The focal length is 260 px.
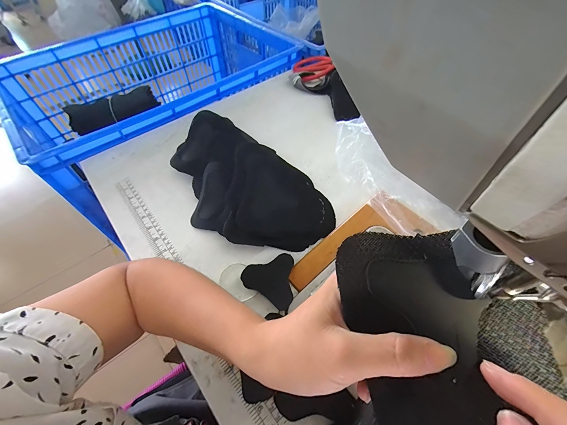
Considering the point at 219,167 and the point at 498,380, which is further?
the point at 219,167

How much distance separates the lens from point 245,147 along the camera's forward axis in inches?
15.74

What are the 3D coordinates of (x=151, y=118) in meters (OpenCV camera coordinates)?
(-0.270, -0.191, 0.541)

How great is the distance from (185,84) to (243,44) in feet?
0.92

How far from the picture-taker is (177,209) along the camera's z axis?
0.43 meters

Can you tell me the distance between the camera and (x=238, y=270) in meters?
0.36

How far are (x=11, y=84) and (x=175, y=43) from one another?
0.49 m

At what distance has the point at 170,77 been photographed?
1.02m

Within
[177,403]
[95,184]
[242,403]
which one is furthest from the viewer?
[95,184]

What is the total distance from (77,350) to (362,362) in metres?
0.21

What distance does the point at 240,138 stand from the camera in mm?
407

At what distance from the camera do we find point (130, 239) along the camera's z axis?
0.40 metres

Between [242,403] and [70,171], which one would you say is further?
[70,171]

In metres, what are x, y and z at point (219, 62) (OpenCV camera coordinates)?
(-0.265, -0.617, 1.091)

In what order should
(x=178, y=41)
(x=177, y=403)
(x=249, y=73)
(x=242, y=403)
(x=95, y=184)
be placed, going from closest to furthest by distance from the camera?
(x=242, y=403) → (x=177, y=403) → (x=95, y=184) → (x=249, y=73) → (x=178, y=41)

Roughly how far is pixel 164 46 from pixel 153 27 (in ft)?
0.20

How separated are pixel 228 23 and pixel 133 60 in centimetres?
35.3

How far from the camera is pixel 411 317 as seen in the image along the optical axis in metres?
0.15

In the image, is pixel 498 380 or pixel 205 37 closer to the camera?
pixel 498 380

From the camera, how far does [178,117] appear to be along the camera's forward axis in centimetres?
58.8

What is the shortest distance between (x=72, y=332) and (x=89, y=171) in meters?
0.41

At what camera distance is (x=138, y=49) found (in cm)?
89.8

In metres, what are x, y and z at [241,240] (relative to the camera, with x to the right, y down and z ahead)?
(-0.055, 0.038, 0.351)
